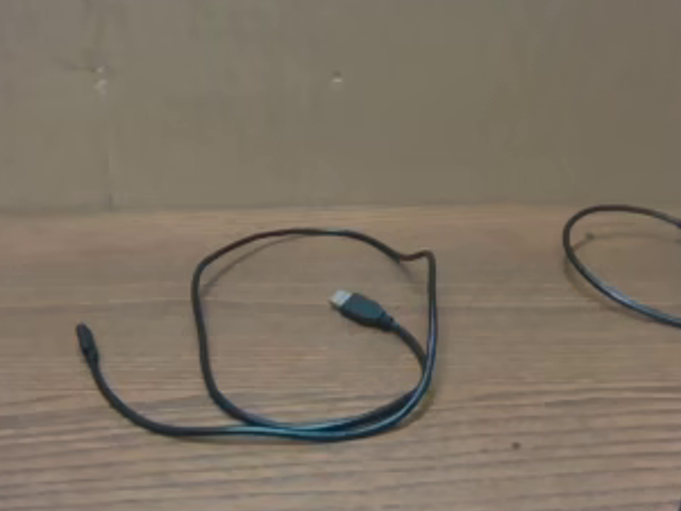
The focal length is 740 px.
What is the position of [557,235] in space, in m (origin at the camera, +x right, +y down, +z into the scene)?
(0.170, -0.016, 0.583)

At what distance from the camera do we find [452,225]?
0.602 metres

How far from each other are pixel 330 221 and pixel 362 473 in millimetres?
290

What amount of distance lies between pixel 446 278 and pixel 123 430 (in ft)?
0.809

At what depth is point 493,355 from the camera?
44.2cm

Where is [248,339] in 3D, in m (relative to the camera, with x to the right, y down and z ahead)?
(-0.057, 0.052, 0.458)

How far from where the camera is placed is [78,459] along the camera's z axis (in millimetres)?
364

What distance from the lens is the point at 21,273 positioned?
0.536 meters

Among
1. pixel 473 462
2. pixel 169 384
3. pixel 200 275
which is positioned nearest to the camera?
pixel 473 462

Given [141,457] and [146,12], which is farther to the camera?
[146,12]

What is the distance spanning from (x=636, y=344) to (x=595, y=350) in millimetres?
28

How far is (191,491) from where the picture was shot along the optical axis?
34.6 centimetres

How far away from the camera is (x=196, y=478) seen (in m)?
0.353

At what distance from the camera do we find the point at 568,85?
1.967 ft

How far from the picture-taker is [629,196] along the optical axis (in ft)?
2.110

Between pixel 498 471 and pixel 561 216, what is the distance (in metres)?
0.309

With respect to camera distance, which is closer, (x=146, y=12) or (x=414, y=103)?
(x=146, y=12)
